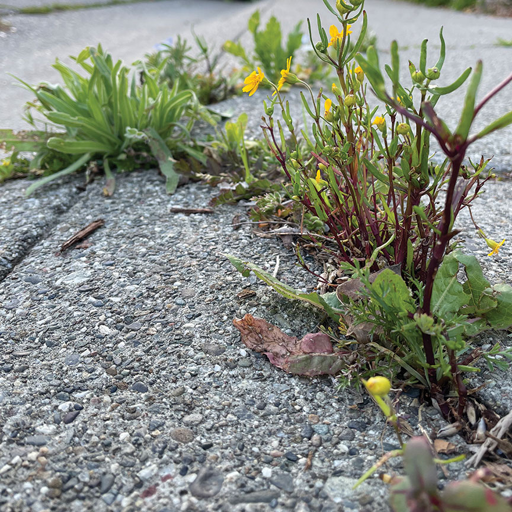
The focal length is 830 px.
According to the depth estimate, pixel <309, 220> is 0.44 m from the camera.
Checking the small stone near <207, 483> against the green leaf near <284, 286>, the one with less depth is the small stone.
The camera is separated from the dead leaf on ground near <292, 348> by 0.36 m.
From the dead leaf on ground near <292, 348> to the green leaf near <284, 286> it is 0.03 m.
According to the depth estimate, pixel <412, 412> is 0.34 m from the camera.
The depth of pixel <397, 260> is 0.38 m.
